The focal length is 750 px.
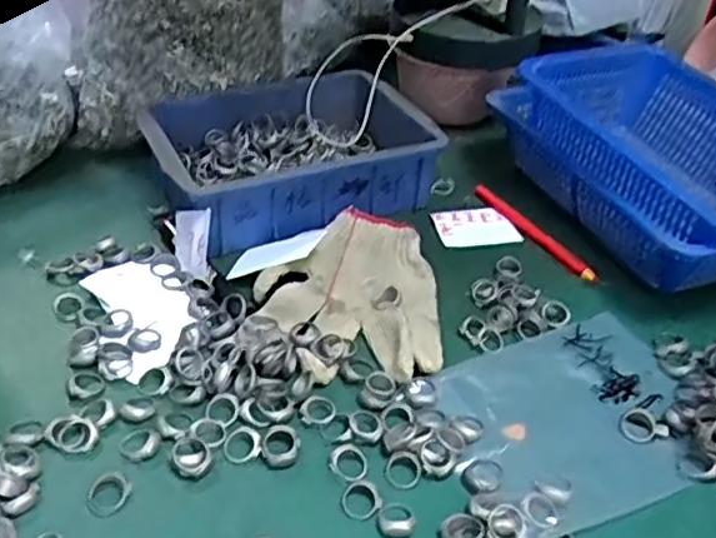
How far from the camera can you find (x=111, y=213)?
679mm

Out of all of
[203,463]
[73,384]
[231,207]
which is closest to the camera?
[203,463]

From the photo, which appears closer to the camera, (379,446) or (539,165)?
(379,446)

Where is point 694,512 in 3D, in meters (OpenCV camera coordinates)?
(0.197, 0.143, 0.438)

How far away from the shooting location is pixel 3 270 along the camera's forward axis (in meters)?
0.603

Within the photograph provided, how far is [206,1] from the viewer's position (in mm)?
696

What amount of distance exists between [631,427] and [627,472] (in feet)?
0.115

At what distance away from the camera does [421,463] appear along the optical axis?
45.9 centimetres

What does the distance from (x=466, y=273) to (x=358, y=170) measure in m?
0.129

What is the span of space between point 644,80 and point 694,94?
0.051 meters

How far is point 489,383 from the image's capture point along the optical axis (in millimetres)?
525

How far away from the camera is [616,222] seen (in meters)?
0.640

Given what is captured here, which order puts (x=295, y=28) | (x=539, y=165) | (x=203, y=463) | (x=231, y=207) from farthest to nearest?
1. (x=295, y=28)
2. (x=539, y=165)
3. (x=231, y=207)
4. (x=203, y=463)

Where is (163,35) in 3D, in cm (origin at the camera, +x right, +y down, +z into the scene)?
(-18.6, -22.3, 71.1)

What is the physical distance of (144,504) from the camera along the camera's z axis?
431 mm

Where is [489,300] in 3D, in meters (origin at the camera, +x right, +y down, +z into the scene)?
(0.106, 0.026, 0.602)

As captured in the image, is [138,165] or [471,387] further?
[138,165]

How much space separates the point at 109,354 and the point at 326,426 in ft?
0.541

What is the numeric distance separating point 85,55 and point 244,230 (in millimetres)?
299

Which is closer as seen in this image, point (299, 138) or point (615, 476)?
point (615, 476)

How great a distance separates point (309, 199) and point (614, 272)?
279 mm

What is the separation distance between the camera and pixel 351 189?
0.658 metres

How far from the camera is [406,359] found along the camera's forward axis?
20.23 inches
